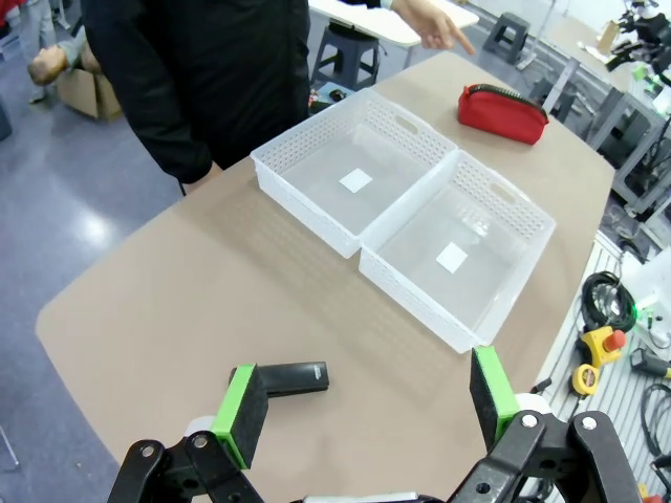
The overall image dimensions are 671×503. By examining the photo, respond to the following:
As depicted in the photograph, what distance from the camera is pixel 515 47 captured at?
2933mm

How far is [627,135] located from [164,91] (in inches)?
122.36

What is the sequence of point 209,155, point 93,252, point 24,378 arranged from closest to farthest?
1. point 209,155
2. point 24,378
3. point 93,252

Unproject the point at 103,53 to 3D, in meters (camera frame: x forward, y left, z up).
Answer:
(0.411, 0.328, 0.287)

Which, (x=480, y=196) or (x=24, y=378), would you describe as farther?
(x=24, y=378)

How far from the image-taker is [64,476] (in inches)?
40.09

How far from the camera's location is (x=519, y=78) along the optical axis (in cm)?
287.5

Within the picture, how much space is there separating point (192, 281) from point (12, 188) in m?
2.039

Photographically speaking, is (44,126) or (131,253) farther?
(44,126)

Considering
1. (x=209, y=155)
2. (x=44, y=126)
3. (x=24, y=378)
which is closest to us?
(x=209, y=155)

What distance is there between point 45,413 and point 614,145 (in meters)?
3.736

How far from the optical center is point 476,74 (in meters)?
0.933

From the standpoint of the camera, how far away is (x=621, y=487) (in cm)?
5.7

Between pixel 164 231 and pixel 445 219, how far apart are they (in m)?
0.457

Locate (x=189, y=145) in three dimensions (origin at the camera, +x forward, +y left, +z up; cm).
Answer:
(57.9, 24.3, 18.5)

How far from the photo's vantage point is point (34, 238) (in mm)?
1481

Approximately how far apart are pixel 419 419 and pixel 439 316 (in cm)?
13.6

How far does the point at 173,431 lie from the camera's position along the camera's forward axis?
1.315 feet

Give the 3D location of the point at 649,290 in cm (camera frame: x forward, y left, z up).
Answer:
(68.4, -74.2, -7.9)

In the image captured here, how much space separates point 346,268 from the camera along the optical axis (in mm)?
553

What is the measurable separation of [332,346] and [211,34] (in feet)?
1.588

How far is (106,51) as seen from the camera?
1.339 feet

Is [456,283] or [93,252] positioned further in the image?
[93,252]
